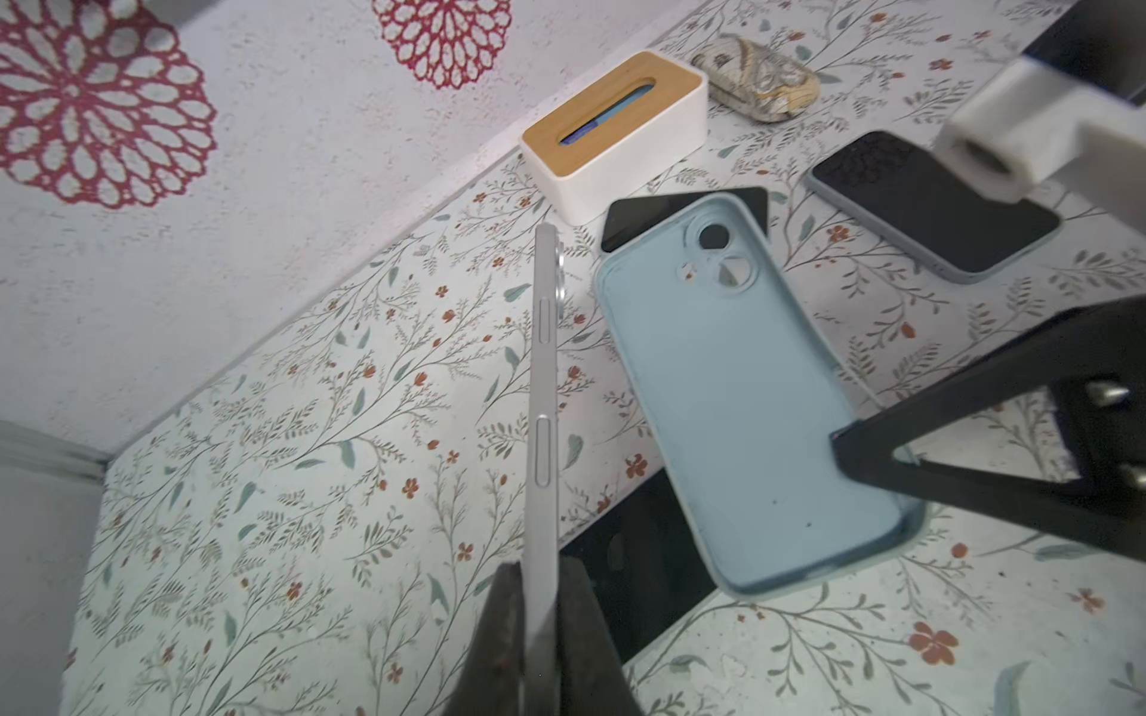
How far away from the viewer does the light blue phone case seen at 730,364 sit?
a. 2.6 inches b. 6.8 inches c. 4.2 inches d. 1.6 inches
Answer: b
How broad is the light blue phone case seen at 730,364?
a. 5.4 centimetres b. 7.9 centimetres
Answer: b
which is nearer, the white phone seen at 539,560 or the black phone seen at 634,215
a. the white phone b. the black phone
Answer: a
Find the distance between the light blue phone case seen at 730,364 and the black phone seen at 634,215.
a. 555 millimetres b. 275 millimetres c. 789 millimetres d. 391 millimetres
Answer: b
